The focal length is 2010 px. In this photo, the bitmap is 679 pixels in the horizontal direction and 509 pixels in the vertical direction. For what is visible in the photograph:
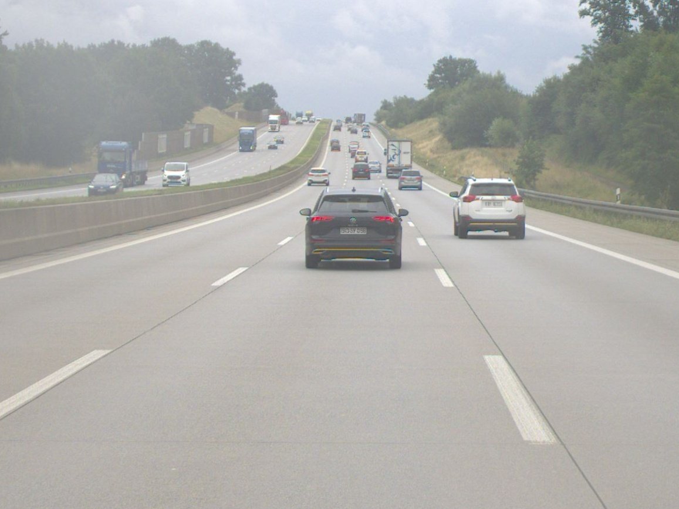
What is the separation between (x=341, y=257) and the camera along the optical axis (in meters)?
33.3

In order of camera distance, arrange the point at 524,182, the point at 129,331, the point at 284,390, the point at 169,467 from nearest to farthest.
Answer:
the point at 169,467, the point at 284,390, the point at 129,331, the point at 524,182

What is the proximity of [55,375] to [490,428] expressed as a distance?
14.8ft

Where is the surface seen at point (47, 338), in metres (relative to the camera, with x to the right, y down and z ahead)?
(-2.85, 0.81, 19.74)

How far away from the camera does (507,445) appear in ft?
39.2

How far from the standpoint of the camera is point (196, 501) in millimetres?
9887

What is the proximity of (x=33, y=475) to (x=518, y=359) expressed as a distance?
25.4 feet

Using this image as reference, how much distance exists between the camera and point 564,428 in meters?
12.8

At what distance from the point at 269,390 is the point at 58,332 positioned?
6.14 metres

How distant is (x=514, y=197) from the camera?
52447 millimetres

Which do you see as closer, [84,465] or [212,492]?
[212,492]

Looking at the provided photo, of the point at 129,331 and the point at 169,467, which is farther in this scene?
the point at 129,331

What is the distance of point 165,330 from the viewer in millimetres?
20666

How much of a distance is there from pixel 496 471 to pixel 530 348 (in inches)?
324

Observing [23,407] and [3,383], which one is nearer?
[23,407]

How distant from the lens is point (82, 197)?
49.7 metres

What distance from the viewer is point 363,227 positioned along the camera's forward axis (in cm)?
3324

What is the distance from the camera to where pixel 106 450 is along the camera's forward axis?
38.1ft

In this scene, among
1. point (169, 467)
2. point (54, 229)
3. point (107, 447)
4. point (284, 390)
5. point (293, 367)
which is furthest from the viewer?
point (54, 229)

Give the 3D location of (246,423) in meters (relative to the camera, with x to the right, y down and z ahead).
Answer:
(-0.60, 1.08, 13.00)

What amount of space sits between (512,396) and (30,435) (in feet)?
12.9

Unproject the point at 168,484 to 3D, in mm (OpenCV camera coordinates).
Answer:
(-877, 1173, 10342)

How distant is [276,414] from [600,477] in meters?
3.31
